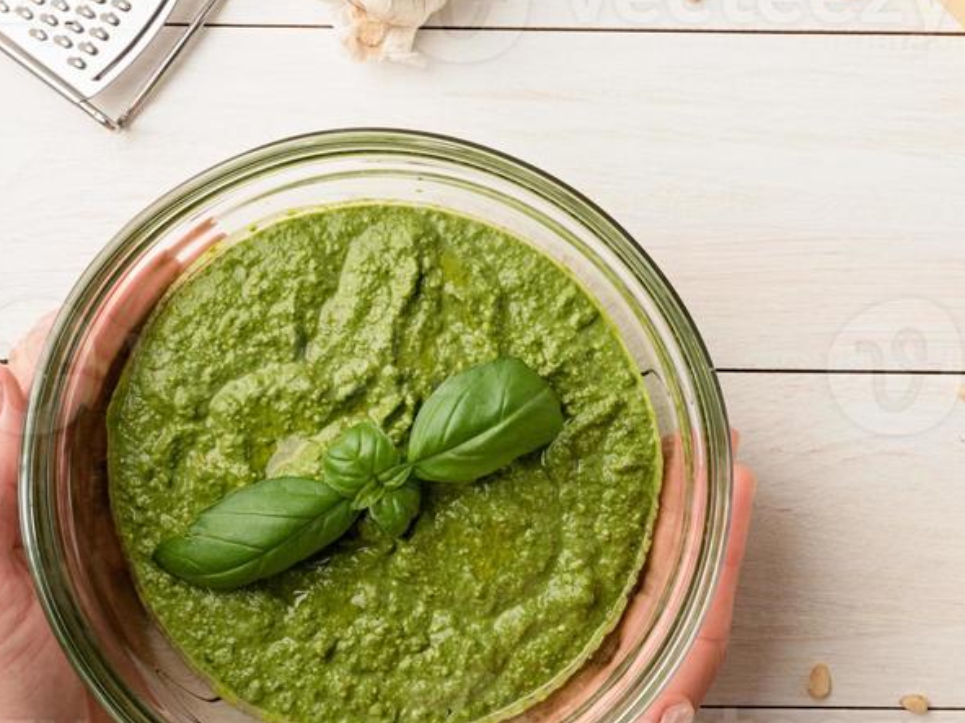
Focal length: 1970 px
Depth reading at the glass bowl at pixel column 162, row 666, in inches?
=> 21 inches
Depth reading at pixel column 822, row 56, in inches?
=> 24 inches
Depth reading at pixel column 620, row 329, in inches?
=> 21 inches
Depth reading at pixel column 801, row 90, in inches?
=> 24 inches
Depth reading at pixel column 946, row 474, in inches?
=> 24 inches
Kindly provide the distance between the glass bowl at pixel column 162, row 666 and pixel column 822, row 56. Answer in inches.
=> 11 inches
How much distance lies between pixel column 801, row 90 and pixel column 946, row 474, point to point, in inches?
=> 5 inches
